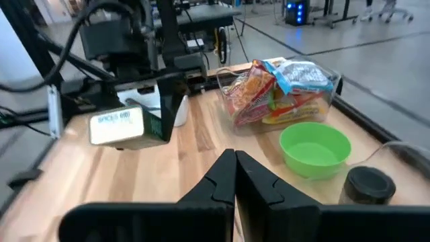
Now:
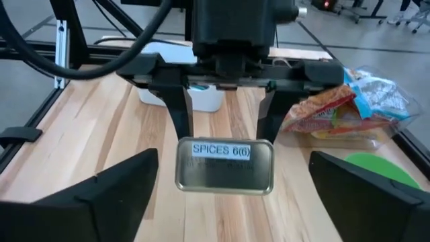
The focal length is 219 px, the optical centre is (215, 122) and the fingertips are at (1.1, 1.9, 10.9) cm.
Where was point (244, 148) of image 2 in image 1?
[126, 113]
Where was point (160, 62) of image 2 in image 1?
[88, 81]
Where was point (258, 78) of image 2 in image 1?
[153, 77]
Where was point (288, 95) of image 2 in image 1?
[166, 81]
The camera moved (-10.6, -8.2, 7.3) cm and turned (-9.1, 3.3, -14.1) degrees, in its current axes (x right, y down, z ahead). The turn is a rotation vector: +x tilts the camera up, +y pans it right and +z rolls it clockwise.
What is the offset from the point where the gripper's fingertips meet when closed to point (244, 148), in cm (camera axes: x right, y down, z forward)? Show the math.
In image 1: (126, 113)
Lens distortion: small
With the camera's turn undone = (126, 113) rotated by (9.1, -3.3, 14.1) degrees = (118, 53)
Disparity in x = 118 − 244 = -126 px
Pixels from centre = 118 − 215 = -97 px
Depth = (focal length × move right − pixels from centre × move ahead) ÷ disparity = (219 × (-10.6) − (-97) × 7.3) ÷ (-126) = (-2321.4 − (-708.1)) ÷ (-126) = -1613.3 ÷ (-126) = 12.8 cm
Right of the camera = (x − centre x) × depth ÷ focal length = (244 − 215) × 12.8 ÷ 219 = 1.7 cm
Down from the camera = (y − centre y) × depth ÷ focal length = (148 − 122) × 12.8 ÷ 219 = 1.5 cm
Offset = (right, down, depth) − fingertips = (1.7, 1.5, 12.8) − (1.1, 1.9, 10.9) = (0.6, -0.4, 1.9) cm
Would closing now pinch that exact spot? no
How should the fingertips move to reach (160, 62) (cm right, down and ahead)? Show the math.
In image 1: (88, 81)
Lens distortion: small
With the camera's turn undone = (88, 81) rotated by (9.1, -3.3, 14.1) degrees = (83, 7)
Disparity in x = 83 − 160 = -77 px
Pixels from centre = 83 − 215 = -132 px
Depth = (focal length × move right − pixels from centre × move ahead) ÷ disparity = (219 × (-10.6) − (-132) × 7.3) ÷ (-77) = (-2321.4 − (-963.6)) ÷ (-77) = -1357.8 ÷ (-77) = 17.6 cm
Right of the camera = (x − centre x) × depth ÷ focal length = (160 − 215) × 17.6 ÷ 219 = -4.4 cm
Down from the camera = (y − centre y) × depth ÷ focal length = (62 − 122) × 17.6 ÷ 219 = -4.8 cm
Offset = (right, down, depth) − fingertips = (-4.4, -4.8, 17.6) − (1.1, 1.9, 10.9) = (-5.5, -6.7, 6.7) cm
Would closing now pinch that exact spot? no
